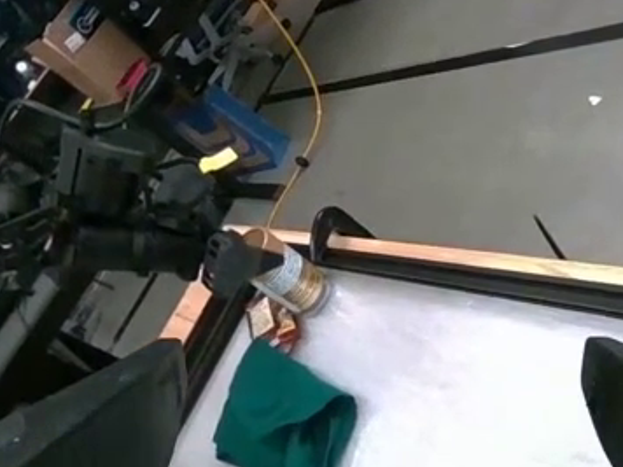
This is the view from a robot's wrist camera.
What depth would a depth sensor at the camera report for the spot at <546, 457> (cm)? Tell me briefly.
About 40 centimeters.
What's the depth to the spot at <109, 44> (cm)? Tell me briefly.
About 234 centimeters from the camera.
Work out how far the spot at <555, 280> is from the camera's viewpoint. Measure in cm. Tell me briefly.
Depth: 47 centimeters.
